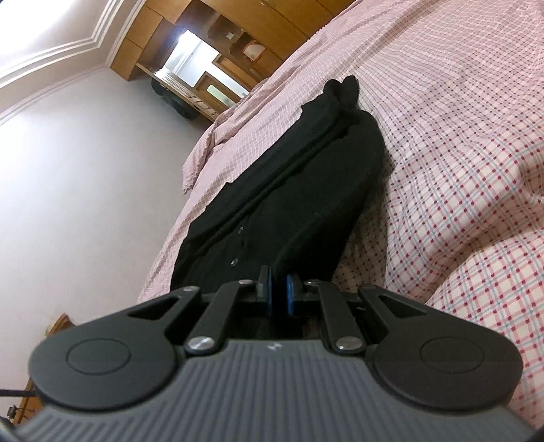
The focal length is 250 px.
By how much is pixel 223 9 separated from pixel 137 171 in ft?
6.583

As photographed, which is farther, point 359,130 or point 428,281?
point 359,130

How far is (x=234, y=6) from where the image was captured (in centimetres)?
205.4

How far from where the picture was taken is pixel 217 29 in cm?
253.1

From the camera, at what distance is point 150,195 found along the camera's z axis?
6.976 ft

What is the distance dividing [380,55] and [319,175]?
0.270m

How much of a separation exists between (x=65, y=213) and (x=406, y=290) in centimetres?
211.5

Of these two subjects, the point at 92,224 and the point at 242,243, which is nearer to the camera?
the point at 242,243

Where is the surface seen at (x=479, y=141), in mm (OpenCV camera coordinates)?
(136, -47, 123)

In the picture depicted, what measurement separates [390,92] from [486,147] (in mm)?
173

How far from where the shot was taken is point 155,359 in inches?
1.82

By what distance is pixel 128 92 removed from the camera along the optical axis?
2496mm

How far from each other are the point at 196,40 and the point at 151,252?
2.996 meters

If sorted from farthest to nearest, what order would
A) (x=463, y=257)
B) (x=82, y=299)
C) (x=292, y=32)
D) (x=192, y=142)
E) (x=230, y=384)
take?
1. (x=192, y=142)
2. (x=292, y=32)
3. (x=82, y=299)
4. (x=463, y=257)
5. (x=230, y=384)

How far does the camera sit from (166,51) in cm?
275.4

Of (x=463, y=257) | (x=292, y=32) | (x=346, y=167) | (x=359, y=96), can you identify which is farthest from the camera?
(x=292, y=32)

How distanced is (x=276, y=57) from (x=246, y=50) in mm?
393

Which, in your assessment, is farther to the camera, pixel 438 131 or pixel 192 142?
pixel 192 142

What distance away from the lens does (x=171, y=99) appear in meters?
2.747

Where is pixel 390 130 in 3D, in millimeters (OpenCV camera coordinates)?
(108, -78, 214)

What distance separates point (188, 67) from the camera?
3.270m

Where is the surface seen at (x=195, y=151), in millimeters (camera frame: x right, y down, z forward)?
(-455, -339, 1339)

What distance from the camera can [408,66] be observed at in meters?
0.252
